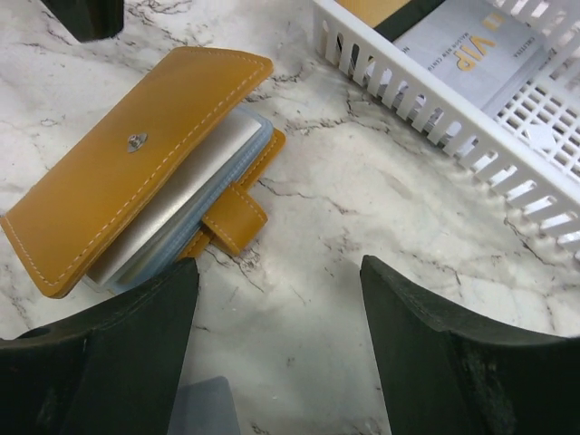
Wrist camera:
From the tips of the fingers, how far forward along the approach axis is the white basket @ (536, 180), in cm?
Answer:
2.1 centimeters.
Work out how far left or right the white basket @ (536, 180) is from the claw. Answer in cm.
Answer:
Right by 10.4 centimeters.
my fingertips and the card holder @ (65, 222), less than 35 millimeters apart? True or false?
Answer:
False.
